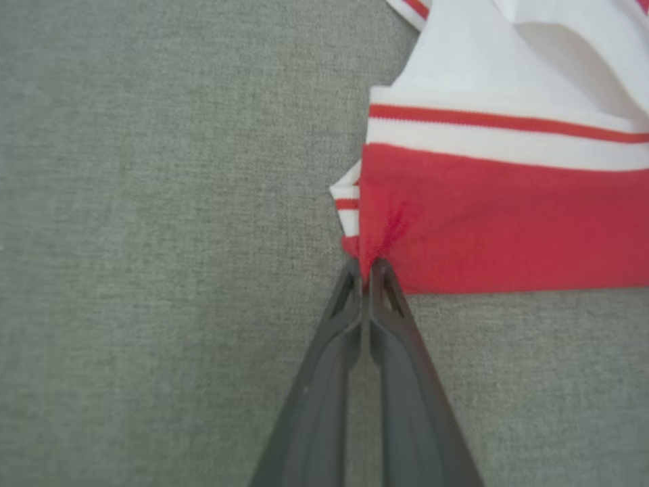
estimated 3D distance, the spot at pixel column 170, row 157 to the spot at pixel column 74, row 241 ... 3.6 cm.
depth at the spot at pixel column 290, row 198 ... 10.3 cm.
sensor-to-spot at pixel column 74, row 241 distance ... 10.1 cm.
